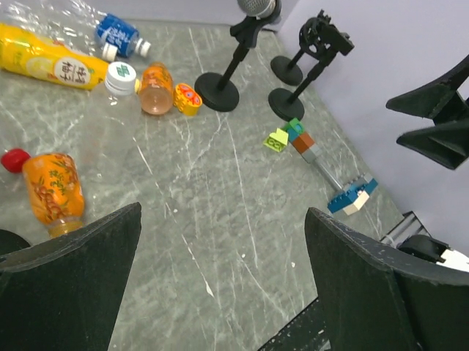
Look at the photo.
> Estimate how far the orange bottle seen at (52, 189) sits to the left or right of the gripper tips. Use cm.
My estimate is 22 cm to the left.
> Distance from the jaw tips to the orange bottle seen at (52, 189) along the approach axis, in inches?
5 in.
